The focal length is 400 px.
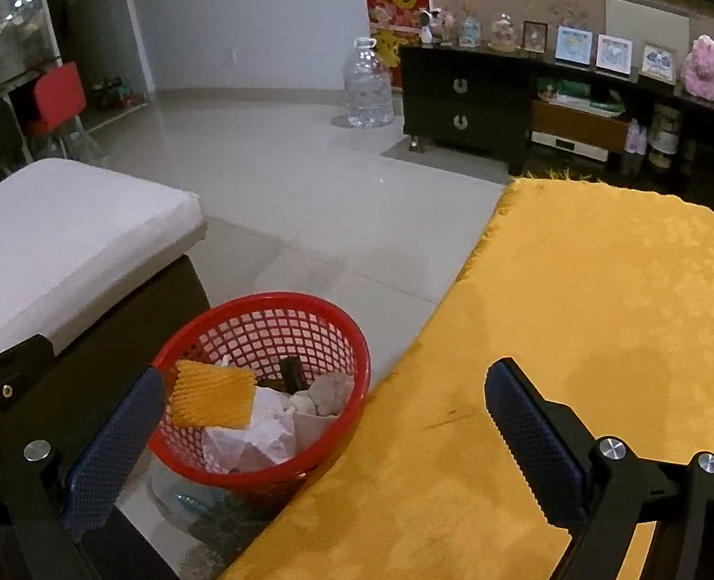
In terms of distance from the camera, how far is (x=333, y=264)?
42.34 inches

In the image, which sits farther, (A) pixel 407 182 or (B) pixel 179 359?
(A) pixel 407 182

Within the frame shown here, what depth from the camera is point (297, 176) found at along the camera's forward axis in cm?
150.8

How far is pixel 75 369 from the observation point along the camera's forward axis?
491mm

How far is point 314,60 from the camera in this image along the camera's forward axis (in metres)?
2.037

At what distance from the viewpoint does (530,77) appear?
3.665ft

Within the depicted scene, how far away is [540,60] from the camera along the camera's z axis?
104.0cm

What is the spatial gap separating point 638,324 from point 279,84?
250.5 cm

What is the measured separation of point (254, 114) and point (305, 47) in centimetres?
51.1

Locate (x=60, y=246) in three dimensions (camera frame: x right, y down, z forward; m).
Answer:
(-0.440, -0.056, 0.478)

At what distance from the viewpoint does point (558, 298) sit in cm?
37.7

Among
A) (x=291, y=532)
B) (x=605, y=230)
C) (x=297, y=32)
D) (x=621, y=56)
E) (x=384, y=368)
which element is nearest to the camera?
(x=291, y=532)

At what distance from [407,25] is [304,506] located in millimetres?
1927

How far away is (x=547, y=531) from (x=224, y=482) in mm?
227

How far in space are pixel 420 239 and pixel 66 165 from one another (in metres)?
0.967

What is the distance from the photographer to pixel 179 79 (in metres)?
2.780

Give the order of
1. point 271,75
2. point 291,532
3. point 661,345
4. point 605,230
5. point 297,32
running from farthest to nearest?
1. point 271,75
2. point 297,32
3. point 605,230
4. point 661,345
5. point 291,532

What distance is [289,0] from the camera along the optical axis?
5.994 ft

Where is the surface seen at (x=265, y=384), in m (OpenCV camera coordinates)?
(-0.098, 0.104, 0.425)

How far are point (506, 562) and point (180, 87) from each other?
359.5cm

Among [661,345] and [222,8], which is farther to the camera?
[222,8]

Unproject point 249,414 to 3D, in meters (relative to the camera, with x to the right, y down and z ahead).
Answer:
(-0.096, 0.115, 0.348)

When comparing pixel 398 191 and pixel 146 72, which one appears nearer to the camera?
pixel 398 191
